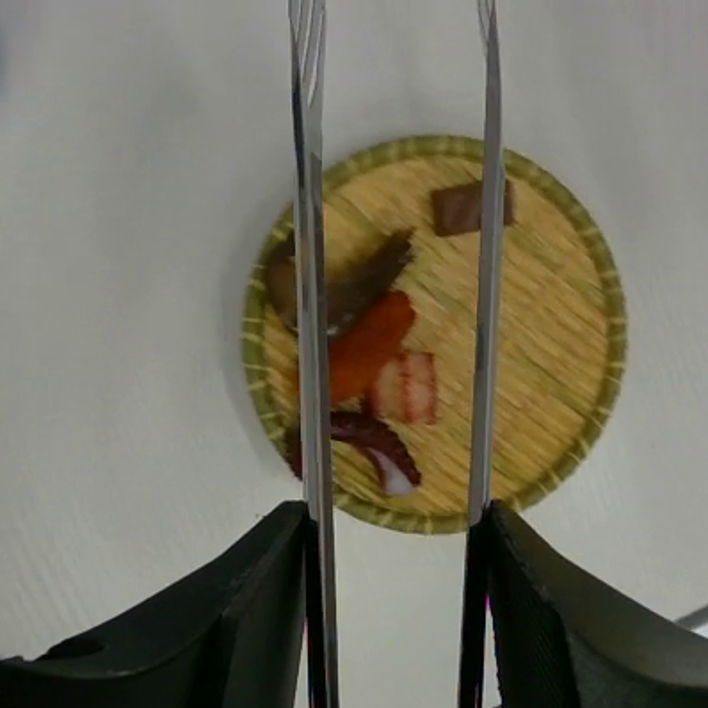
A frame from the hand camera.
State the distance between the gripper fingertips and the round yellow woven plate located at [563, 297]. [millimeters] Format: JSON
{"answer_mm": 213}
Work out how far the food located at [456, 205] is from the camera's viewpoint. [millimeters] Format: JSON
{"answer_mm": 303}
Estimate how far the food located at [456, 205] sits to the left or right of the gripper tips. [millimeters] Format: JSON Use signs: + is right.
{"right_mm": 27}
